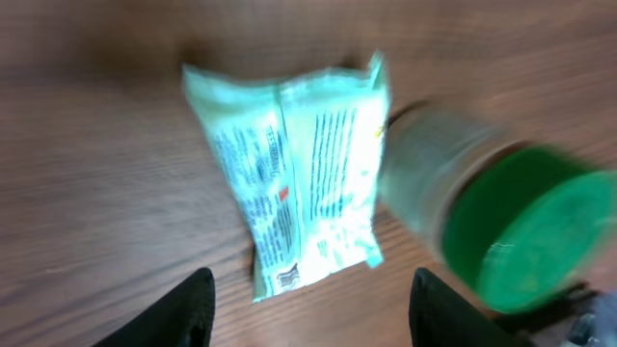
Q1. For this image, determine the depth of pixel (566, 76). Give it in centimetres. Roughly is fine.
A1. 20

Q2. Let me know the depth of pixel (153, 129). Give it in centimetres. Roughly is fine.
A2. 13

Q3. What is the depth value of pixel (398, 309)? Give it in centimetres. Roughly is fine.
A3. 26

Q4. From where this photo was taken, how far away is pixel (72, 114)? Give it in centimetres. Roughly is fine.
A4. 11

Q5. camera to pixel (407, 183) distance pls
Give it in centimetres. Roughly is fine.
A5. 15

